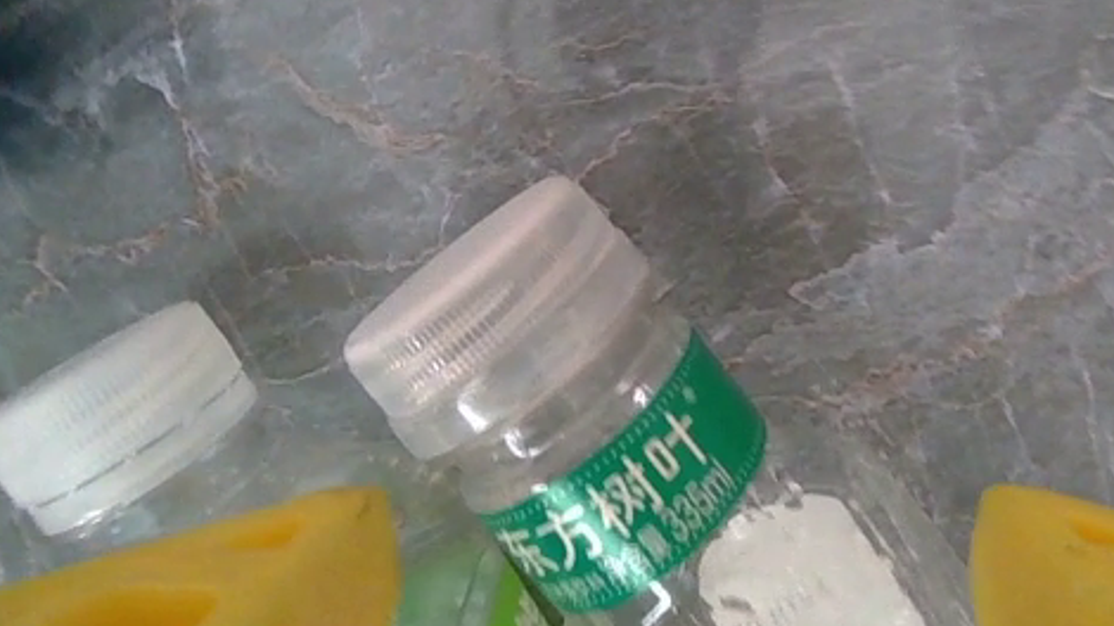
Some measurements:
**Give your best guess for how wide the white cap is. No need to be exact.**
approx. 20 mm

